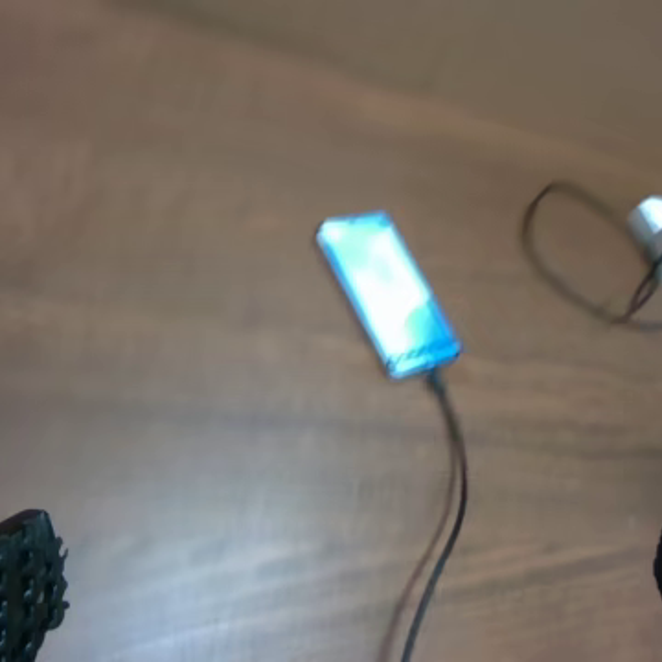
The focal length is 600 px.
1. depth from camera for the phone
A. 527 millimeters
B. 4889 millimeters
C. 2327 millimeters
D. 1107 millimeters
A. 527 millimeters
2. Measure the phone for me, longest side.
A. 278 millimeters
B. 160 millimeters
B. 160 millimeters
